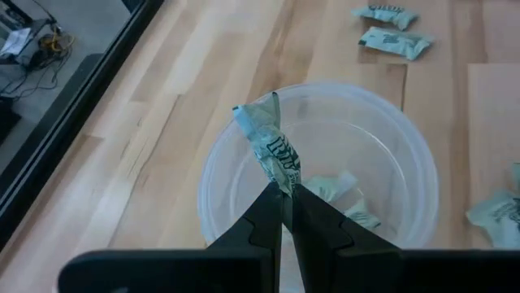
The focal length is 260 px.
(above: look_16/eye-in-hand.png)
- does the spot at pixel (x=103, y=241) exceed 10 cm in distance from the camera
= Yep.
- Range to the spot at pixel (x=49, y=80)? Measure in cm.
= 217.9
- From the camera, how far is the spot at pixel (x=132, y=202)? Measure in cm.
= 25.0
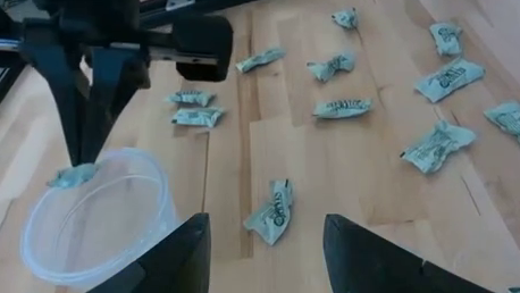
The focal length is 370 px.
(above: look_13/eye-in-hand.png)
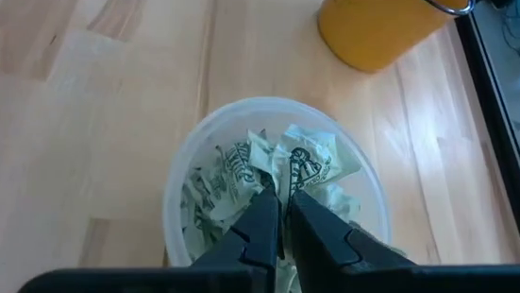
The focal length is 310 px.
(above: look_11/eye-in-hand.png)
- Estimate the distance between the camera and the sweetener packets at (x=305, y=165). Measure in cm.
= 12.5
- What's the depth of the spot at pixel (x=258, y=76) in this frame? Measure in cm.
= 26.1
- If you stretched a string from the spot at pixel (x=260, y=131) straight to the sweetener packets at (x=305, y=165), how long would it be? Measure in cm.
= 2.4
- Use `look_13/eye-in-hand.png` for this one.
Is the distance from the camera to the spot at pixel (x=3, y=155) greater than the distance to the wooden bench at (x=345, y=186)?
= Yep.
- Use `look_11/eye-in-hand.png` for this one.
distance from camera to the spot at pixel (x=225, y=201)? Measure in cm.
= 11.5
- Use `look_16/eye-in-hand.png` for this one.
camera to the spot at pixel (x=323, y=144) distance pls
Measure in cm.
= 16.2
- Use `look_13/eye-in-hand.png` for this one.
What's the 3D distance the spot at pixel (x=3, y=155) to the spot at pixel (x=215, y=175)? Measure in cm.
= 30.7
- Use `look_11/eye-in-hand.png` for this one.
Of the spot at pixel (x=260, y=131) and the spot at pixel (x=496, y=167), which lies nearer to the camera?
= spot at pixel (x=260, y=131)
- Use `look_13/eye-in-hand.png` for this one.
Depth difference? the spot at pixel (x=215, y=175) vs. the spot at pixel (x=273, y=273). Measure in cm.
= 8.0
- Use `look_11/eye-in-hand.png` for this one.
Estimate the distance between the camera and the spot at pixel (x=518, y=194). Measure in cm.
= 33.0
